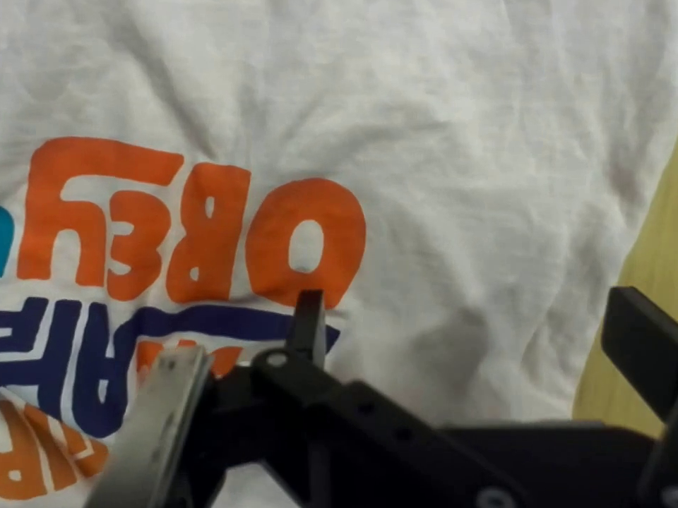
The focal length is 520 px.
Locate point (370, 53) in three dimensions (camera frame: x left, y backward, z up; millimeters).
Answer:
(-11, -180, 70)

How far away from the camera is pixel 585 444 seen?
0.278ft

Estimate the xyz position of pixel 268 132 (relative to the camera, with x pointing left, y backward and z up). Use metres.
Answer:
(0.025, -0.189, 0.044)

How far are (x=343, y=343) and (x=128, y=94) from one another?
122 millimetres

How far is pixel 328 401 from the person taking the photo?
94 mm

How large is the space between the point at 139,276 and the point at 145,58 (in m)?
0.079

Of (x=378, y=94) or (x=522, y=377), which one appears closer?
(x=378, y=94)

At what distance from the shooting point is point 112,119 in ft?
0.626

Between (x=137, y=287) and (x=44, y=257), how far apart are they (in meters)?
0.035

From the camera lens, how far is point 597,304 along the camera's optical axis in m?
0.204

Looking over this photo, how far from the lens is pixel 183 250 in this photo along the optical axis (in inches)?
7.92

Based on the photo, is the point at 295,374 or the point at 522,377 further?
the point at 522,377

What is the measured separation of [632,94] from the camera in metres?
0.180

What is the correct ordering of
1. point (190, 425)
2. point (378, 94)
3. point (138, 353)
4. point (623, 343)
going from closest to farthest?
1. point (190, 425)
2. point (623, 343)
3. point (378, 94)
4. point (138, 353)

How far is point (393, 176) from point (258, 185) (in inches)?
1.97

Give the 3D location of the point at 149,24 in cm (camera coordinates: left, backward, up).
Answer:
(6.4, -18.2, 7.8)

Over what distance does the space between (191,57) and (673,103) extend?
17.3cm

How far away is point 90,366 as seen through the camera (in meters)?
0.212

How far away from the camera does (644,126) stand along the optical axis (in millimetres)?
183

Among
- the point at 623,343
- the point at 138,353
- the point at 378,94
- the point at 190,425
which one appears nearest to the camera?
the point at 190,425

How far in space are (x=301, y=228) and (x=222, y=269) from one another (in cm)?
3.4

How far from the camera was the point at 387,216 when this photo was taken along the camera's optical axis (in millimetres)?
196

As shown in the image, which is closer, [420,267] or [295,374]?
[295,374]
